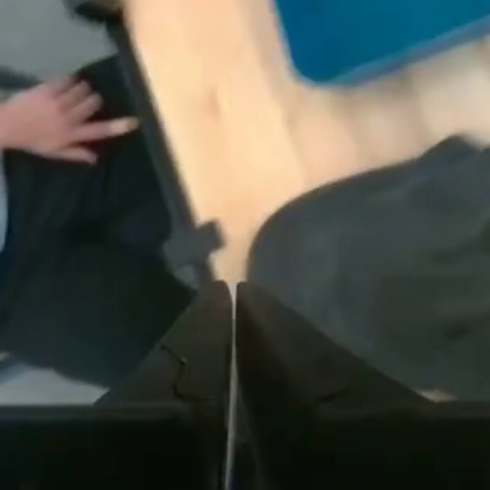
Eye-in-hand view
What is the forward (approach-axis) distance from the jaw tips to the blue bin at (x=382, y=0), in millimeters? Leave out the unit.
294

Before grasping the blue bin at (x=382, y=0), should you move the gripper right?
yep

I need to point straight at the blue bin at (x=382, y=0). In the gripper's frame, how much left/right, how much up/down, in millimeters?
right by 128, then up by 77

